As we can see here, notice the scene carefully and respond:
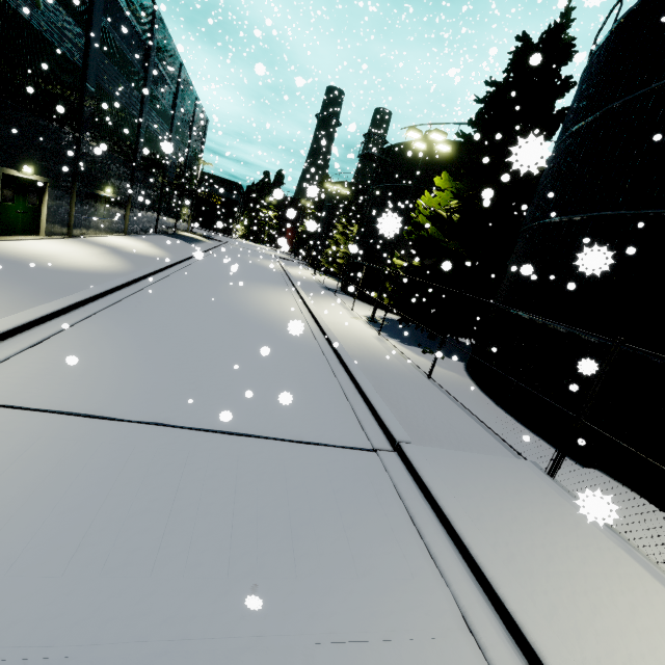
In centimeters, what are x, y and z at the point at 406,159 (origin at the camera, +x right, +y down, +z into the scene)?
(545, -1269, 2439)

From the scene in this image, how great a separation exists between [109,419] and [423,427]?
6.39 meters

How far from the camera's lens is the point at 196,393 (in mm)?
6457

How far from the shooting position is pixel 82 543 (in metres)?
3.20

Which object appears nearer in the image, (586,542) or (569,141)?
(586,542)

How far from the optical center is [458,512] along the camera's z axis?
473 centimetres

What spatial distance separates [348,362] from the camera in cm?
1007

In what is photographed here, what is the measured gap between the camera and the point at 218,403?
6.30 m

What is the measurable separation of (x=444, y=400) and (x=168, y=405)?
734 cm

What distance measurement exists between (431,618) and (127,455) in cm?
411

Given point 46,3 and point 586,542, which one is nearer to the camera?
point 586,542

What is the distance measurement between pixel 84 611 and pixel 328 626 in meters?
2.08

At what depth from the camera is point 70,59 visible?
589 inches

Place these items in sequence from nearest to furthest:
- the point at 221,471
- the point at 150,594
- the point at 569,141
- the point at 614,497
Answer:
the point at 150,594
the point at 221,471
the point at 614,497
the point at 569,141

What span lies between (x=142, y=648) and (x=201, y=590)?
1.88 feet

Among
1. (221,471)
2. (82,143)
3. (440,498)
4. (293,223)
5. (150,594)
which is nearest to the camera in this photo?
(150,594)

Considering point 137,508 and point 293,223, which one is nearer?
point 137,508

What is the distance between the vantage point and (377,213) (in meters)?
26.5

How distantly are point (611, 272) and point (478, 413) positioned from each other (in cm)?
483

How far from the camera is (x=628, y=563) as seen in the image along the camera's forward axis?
4.78 meters

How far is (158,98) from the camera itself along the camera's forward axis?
86.1 ft

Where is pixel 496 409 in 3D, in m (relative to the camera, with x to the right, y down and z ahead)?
(5.04, 2.39, 10.25)

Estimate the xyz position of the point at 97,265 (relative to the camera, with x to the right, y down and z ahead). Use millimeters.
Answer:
(-10407, -2964, 14703)
